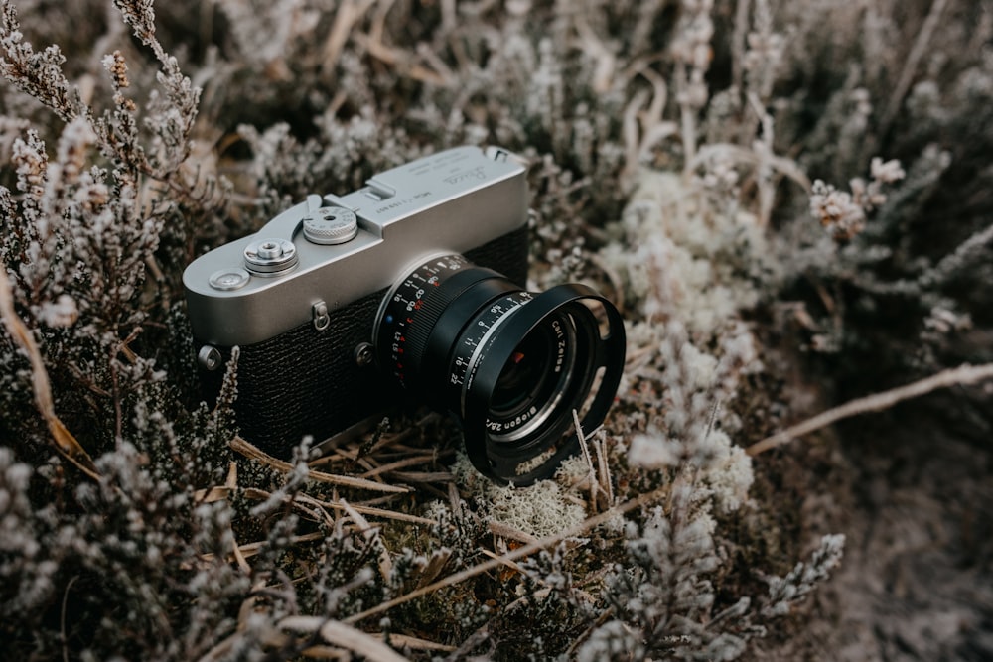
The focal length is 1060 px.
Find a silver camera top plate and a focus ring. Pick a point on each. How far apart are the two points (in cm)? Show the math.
Silver camera top plate: pixel (361, 259), depth ≈ 33.3 cm
Focus ring: pixel (437, 310), depth ≈ 33.7 cm
Offset across the image ≈ 2.8 cm
Depth offset = 33.7 - 33.3 = 0.4 cm
Straight-line distance = sqrt(offset across the image^2 + depth offset^2) = sqrt(2.8^2 + 0.4^2) = 2.8 cm
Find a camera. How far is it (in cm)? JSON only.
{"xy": [409, 319], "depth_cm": 34.1}
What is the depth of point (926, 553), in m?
0.483
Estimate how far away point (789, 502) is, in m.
0.408
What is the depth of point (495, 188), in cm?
36.4
